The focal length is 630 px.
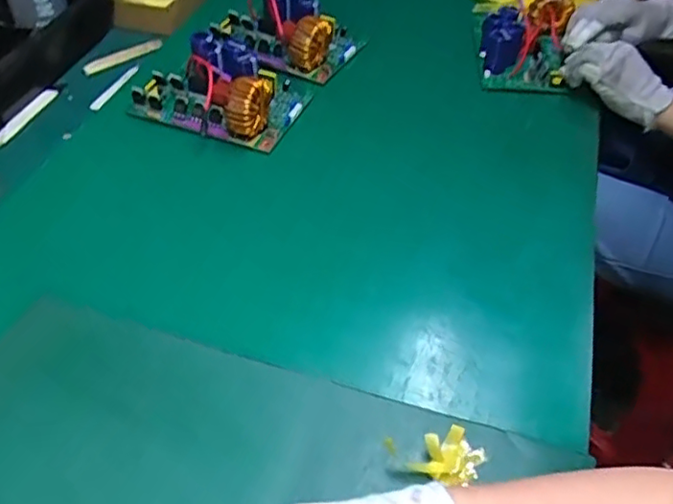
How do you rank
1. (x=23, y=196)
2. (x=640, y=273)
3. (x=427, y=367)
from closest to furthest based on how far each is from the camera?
(x=427, y=367)
(x=23, y=196)
(x=640, y=273)

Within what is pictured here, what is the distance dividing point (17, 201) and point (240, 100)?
26.3 centimetres

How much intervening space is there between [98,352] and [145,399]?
0.209 feet

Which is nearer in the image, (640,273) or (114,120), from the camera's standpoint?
(114,120)

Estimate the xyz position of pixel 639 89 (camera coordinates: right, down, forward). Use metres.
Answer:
(0.373, -0.200, 0.768)

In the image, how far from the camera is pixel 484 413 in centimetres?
50.3

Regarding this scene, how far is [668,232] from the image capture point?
0.811 meters

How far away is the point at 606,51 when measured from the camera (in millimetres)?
771

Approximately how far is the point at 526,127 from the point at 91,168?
54.1cm

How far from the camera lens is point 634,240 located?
81.1 cm

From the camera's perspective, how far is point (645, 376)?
95.8cm

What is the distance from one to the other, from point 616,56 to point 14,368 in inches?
29.44

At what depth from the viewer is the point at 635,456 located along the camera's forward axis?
1.073 m

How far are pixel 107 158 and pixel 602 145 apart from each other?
611mm

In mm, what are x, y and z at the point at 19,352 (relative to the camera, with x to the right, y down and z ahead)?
(-270, 85, 533)

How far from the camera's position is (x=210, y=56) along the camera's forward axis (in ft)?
2.481

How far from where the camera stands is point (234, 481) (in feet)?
1.533

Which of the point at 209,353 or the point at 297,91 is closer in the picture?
the point at 209,353

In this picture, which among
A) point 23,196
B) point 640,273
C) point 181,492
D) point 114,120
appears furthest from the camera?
point 640,273

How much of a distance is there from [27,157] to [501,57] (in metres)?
0.593

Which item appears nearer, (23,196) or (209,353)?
(209,353)

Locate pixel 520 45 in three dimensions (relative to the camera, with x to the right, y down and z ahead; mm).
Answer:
(237, -267, 808)

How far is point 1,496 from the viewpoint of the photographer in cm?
44.4
